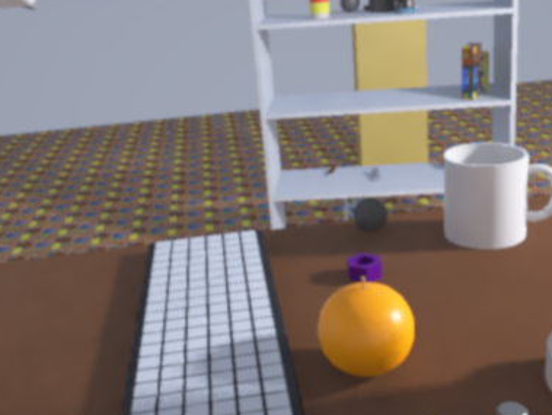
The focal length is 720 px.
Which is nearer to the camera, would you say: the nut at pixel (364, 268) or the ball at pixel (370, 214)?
The nut
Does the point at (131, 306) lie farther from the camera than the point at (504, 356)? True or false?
True
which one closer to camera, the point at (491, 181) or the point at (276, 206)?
The point at (491, 181)
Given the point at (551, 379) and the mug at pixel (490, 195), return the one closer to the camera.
The point at (551, 379)
